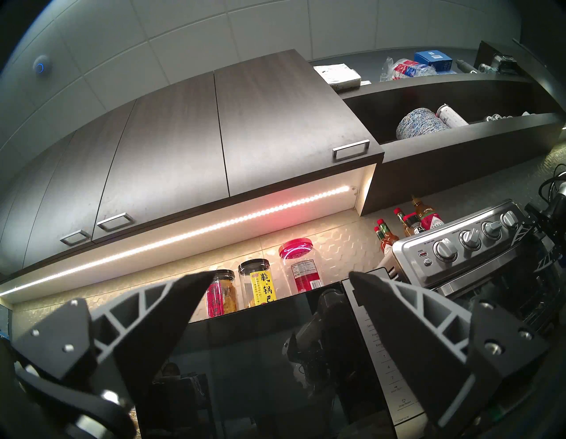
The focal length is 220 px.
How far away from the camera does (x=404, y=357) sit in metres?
0.069

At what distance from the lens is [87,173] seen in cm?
76.8

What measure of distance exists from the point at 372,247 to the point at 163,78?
192.4cm

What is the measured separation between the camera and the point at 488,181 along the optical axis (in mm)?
876

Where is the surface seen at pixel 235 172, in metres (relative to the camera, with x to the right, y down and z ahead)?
(-0.137, -0.136, 0.632)

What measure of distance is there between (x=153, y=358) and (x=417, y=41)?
2737 millimetres

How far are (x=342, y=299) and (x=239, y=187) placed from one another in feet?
1.297

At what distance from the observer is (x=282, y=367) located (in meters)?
0.323

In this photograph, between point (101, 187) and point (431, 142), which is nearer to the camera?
point (431, 142)

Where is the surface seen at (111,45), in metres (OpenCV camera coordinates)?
(-1.245, -1.257, 1.182)

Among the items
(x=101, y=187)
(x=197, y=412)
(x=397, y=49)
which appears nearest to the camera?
(x=197, y=412)

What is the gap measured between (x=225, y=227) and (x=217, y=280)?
7.96 inches

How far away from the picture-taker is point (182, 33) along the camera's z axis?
1304mm

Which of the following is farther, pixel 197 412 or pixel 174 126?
pixel 174 126

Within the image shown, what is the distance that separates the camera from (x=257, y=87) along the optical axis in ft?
2.885

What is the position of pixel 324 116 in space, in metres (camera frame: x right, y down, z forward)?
(0.143, -0.341, 0.708)

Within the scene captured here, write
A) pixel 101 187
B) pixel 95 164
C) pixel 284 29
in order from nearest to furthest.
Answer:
pixel 101 187
pixel 95 164
pixel 284 29

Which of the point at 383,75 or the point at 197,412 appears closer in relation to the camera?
the point at 197,412

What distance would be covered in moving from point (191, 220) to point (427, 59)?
1.422 meters

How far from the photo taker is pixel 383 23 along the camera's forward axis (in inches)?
59.75

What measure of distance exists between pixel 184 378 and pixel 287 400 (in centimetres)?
17.9

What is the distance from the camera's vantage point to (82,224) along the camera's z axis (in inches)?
24.60

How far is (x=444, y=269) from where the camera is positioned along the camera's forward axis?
1.226 ft
